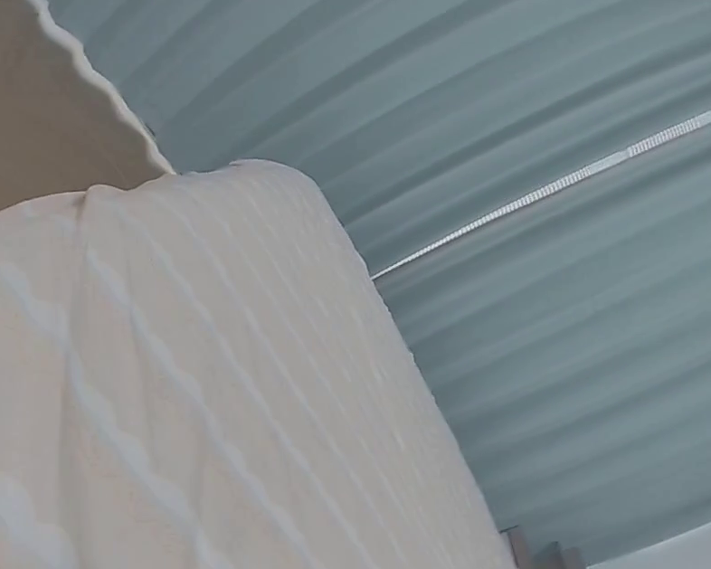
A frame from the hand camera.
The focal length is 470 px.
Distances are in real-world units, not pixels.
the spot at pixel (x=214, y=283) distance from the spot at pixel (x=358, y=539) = 27 centimeters.
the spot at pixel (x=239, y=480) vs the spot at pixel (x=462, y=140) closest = The spot at pixel (x=239, y=480).
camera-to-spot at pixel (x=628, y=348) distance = 153 centimeters.
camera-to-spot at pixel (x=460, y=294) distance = 152 centimeters.
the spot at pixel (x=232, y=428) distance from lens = 30 centimeters.
